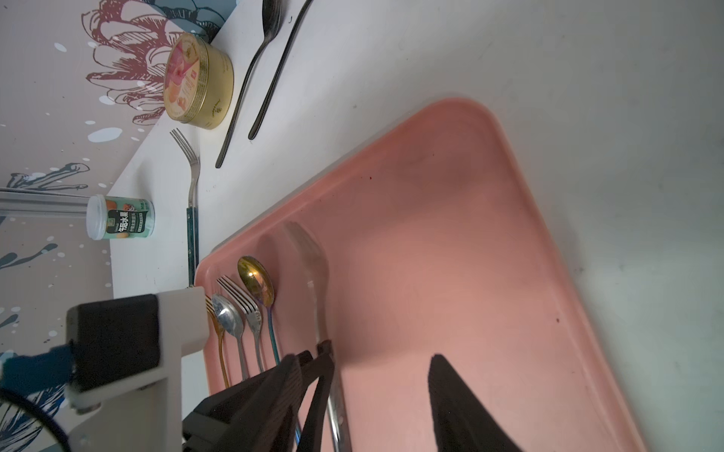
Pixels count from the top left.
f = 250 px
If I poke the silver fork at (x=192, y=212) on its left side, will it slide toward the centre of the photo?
yes

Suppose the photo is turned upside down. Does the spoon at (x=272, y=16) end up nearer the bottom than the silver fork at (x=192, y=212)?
yes

